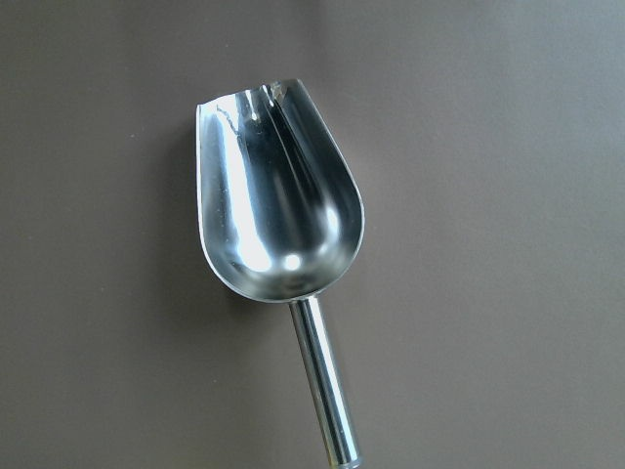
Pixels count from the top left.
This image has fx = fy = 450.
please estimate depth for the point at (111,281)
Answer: Close to 30.6 centimeters.
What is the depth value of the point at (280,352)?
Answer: Estimated at 30.2 centimeters.
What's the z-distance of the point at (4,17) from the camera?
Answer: It's roughly 31.2 centimeters from the lens.
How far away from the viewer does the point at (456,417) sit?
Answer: It's roughly 29.8 centimeters from the lens.
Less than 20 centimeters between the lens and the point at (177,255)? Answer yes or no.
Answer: no
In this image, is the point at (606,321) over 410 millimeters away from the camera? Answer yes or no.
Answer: no
